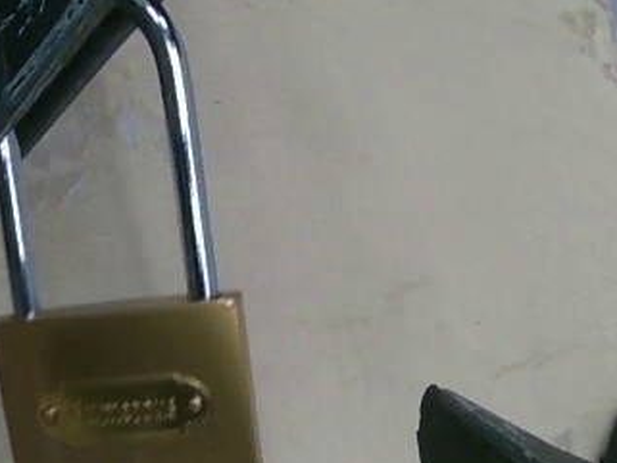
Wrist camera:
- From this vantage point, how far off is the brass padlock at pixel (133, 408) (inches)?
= 6.0
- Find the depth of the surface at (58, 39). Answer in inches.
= 5.5
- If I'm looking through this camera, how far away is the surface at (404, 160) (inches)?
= 16.8
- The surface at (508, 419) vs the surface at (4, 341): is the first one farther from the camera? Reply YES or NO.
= YES.
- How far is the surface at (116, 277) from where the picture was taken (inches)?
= 12.3
